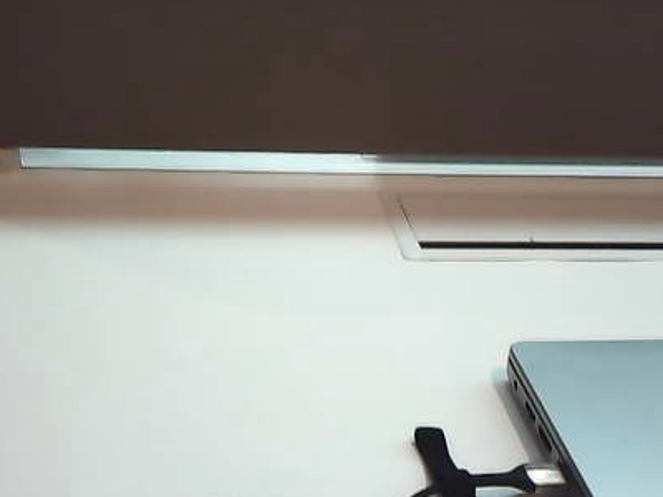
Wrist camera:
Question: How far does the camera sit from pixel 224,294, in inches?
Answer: 18 in.

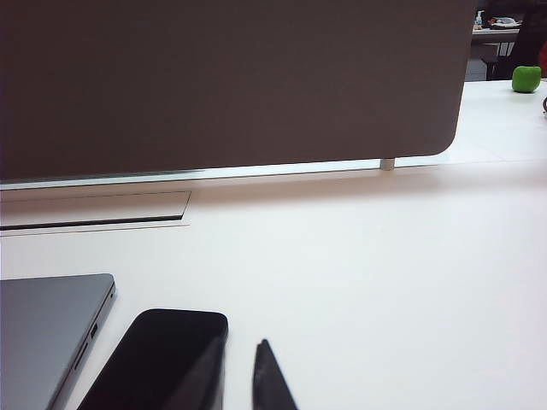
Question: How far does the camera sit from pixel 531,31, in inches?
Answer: 108 in.

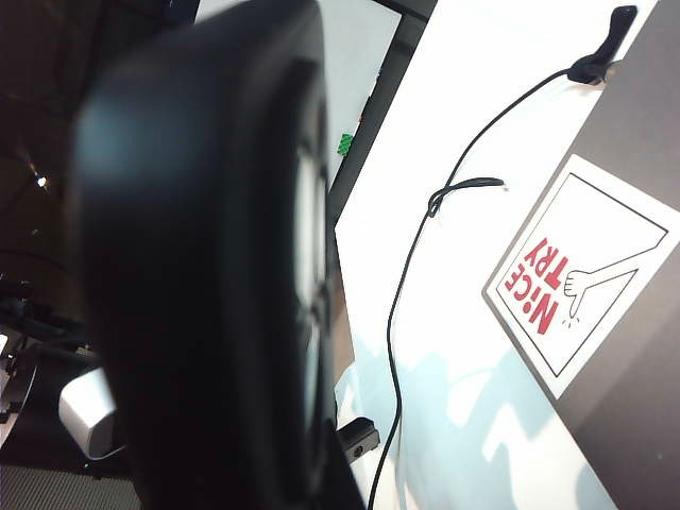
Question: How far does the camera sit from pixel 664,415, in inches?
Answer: 6 in.

